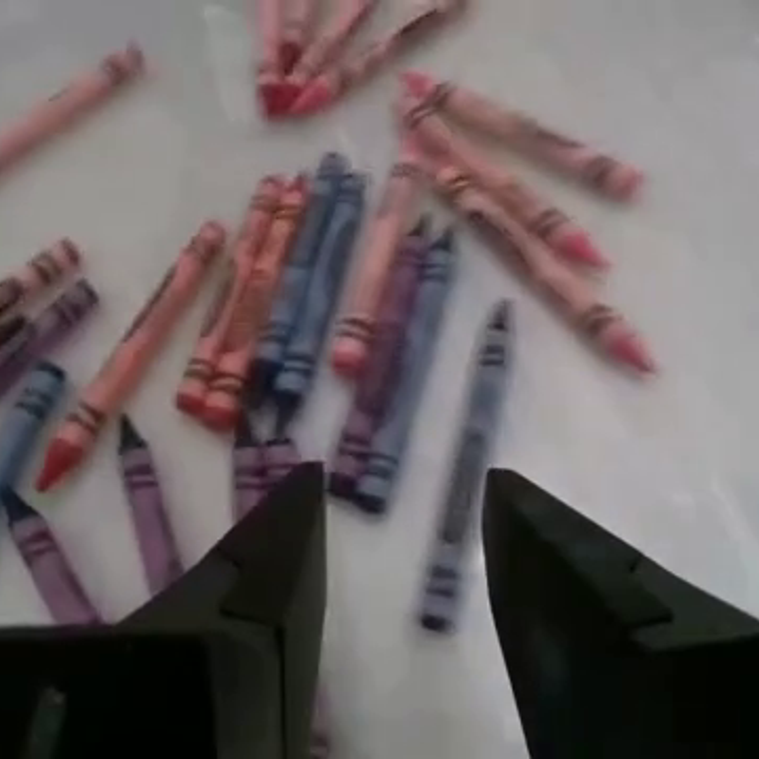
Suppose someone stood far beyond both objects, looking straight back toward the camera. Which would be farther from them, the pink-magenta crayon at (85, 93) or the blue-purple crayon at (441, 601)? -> The blue-purple crayon.
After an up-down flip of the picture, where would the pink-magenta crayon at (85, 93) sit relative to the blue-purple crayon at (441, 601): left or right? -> Left.
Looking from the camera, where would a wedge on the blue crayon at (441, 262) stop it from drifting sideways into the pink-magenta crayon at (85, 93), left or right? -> Left.
